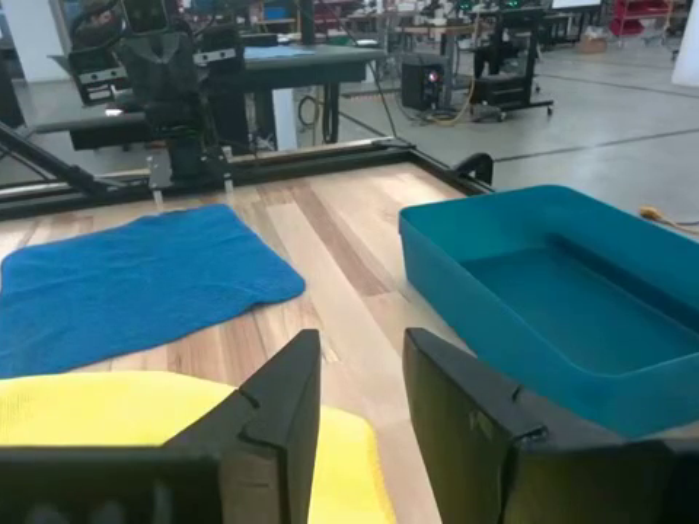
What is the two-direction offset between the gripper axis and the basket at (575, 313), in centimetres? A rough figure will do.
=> Shift 21 cm right and 13 cm down.
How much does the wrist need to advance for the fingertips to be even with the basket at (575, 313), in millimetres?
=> Around 270 mm to go.
